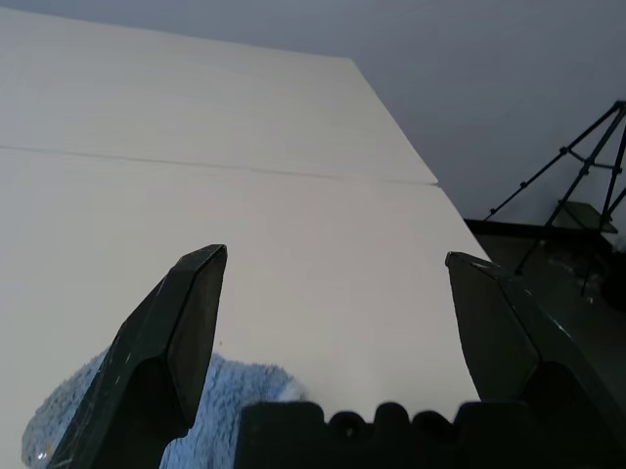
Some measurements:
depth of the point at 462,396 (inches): 9.3
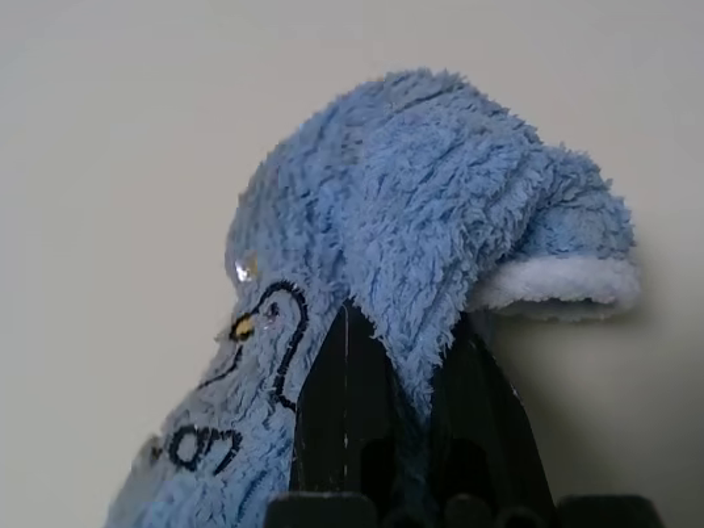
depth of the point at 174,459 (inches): 4.1
